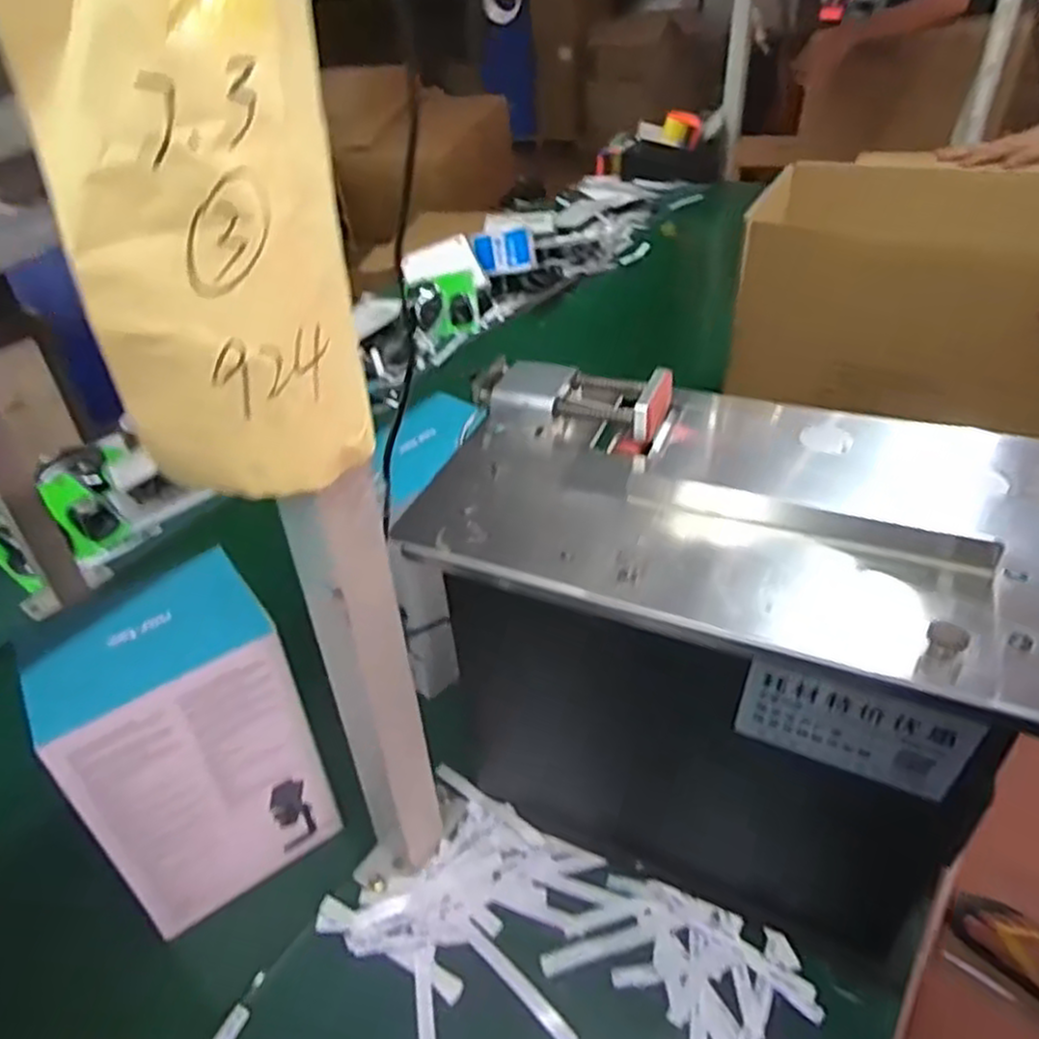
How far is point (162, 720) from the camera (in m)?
0.491
